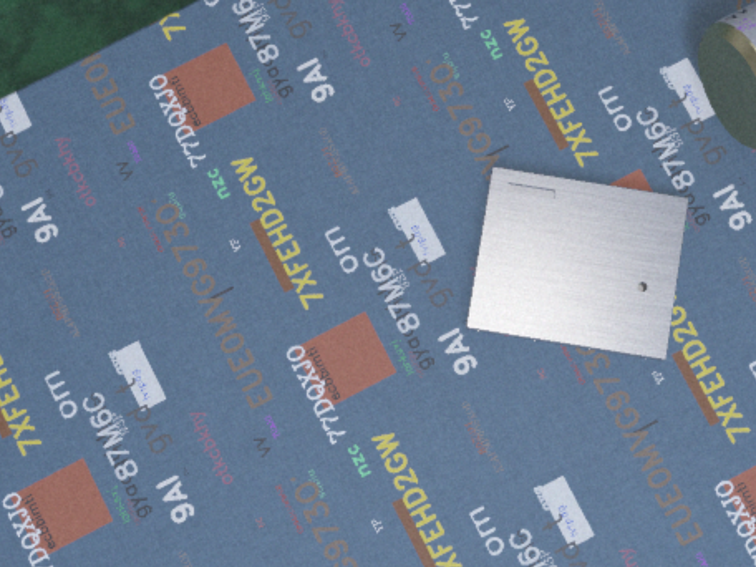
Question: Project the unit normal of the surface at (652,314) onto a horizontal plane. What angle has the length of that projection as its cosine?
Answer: about 90 deg

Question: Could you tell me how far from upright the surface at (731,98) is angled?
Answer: about 0 deg

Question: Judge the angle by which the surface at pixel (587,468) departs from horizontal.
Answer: about 0 deg

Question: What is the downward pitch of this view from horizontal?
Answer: about 83 deg

